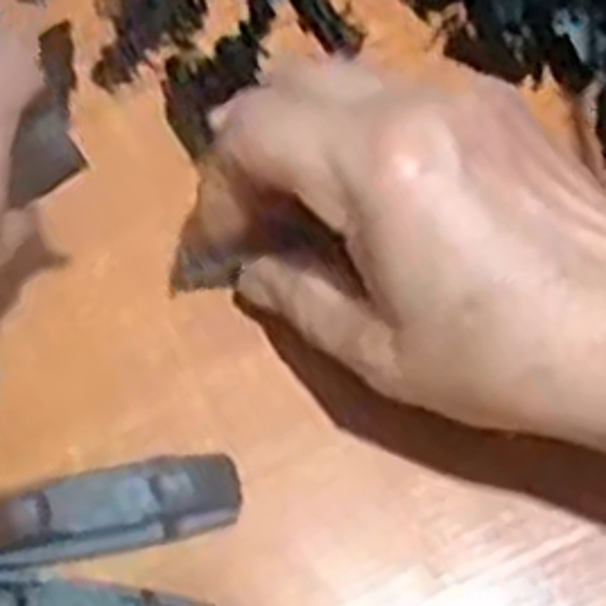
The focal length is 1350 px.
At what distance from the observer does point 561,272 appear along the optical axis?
313 mm

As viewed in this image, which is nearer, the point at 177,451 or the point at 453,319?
the point at 453,319

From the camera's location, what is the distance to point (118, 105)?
408mm

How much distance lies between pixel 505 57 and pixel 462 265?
12.5 centimetres

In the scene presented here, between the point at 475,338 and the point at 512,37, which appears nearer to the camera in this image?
the point at 475,338

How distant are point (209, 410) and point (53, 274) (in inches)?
2.39

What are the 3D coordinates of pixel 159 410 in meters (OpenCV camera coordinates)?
(-0.041, 0.030, 0.380)

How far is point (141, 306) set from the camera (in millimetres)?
389

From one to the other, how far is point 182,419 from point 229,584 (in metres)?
0.048

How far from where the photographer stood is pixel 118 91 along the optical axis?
1.343 ft

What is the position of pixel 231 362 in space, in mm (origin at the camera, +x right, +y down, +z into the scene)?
(-20, 17, 385)

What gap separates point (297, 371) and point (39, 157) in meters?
0.102

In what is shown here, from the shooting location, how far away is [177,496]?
0.358 m

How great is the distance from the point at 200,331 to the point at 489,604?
0.361ft

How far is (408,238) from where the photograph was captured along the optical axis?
1.025ft

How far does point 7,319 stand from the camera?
1.257ft

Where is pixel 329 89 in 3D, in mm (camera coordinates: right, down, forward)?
(6, -54, 344)

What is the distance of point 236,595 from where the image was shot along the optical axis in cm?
36.5

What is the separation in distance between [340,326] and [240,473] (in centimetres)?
5.9

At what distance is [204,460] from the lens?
1.196ft

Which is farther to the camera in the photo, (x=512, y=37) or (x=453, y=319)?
(x=512, y=37)
